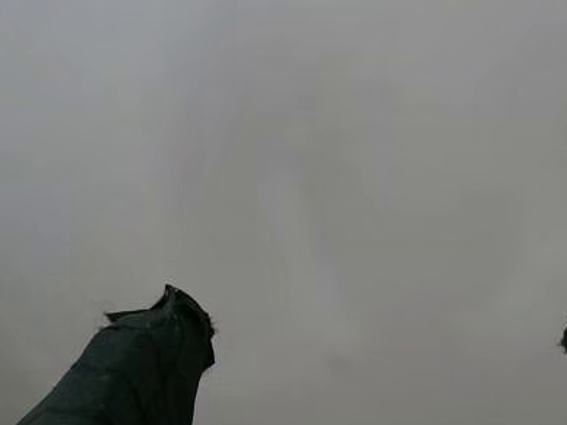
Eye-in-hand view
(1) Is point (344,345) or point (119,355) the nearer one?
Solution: Between point (119,355) and point (344,345), the nearer to the camera turns out to be point (119,355).
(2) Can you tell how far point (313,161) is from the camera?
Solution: In camera coordinates, point (313,161) has a depth of 48.0 cm.
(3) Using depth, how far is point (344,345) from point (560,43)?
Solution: Taking depth into account, point (344,345) and point (560,43) are 33.0 cm apart.
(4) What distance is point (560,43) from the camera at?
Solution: The distance from the camera to point (560,43) is 39.1 cm.
